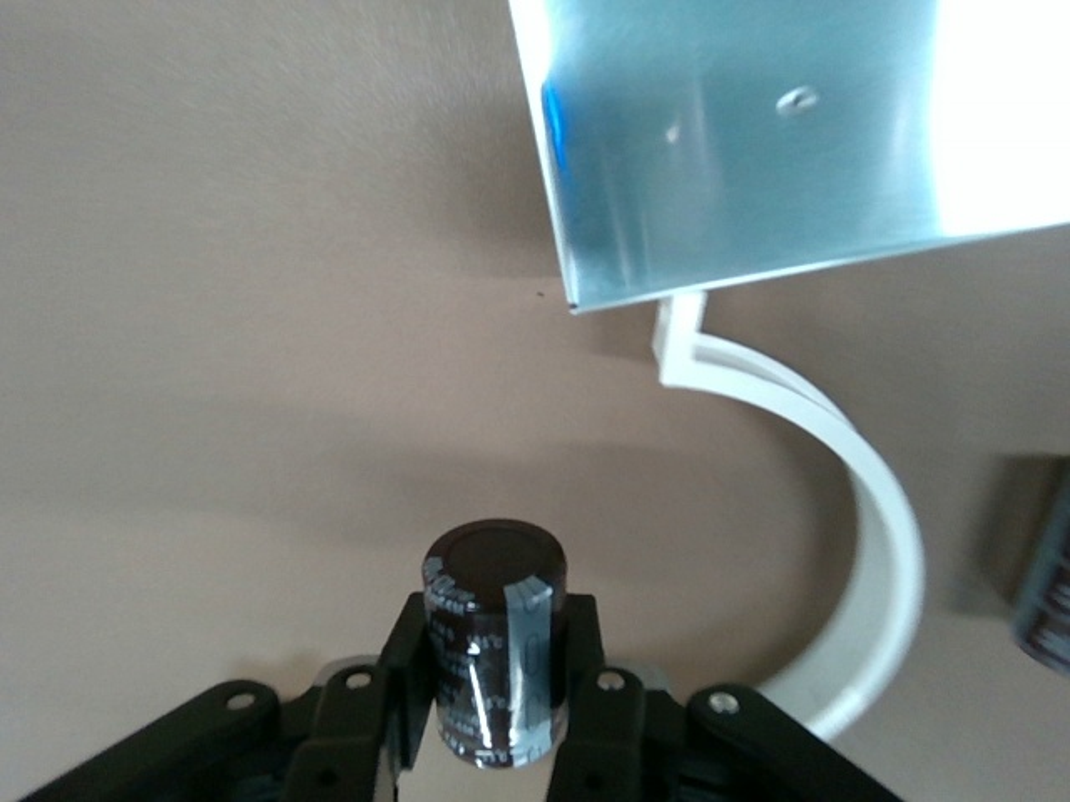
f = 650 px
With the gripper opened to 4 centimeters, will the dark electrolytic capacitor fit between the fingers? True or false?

True.

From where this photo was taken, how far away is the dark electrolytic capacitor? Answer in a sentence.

The dark electrolytic capacitor appears at a camera distance of 12.3 centimeters.

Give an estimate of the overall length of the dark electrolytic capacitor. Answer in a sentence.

The longest measurement of the dark electrolytic capacitor is around 5.0 centimeters.

